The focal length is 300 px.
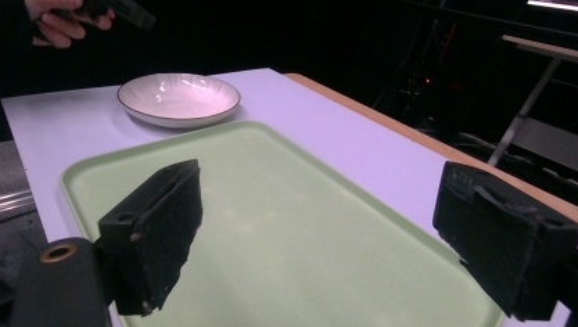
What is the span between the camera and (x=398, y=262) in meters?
0.28

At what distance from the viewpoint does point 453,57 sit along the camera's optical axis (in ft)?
6.88

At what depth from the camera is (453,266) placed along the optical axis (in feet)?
0.94

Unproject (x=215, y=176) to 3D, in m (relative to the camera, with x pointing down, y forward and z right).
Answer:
(0.015, 0.354, -0.086)

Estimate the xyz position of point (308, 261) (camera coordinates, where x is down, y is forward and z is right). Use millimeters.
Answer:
(88, 272, 18)

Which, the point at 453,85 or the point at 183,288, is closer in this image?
the point at 183,288

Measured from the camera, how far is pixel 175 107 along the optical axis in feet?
1.61

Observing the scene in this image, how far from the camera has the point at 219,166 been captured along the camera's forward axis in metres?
0.37

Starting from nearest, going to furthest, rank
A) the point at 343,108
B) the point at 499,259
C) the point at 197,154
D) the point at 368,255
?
1. the point at 499,259
2. the point at 368,255
3. the point at 197,154
4. the point at 343,108

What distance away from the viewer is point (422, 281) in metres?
0.27

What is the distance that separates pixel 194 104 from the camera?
505mm

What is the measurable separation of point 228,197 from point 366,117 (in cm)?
37.3

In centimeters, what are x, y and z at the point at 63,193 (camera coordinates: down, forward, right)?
(3.0, 30.4, -23.1)

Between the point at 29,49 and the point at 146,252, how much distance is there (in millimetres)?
499

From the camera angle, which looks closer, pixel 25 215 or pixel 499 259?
pixel 499 259

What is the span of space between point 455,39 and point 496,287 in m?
2.42

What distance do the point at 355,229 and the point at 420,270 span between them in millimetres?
71

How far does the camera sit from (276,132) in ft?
1.44

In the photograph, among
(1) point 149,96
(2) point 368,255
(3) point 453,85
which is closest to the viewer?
(2) point 368,255

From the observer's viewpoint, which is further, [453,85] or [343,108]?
[453,85]

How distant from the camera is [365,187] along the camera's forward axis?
1.246ft

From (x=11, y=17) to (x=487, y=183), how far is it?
0.53m

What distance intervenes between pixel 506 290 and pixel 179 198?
84 mm
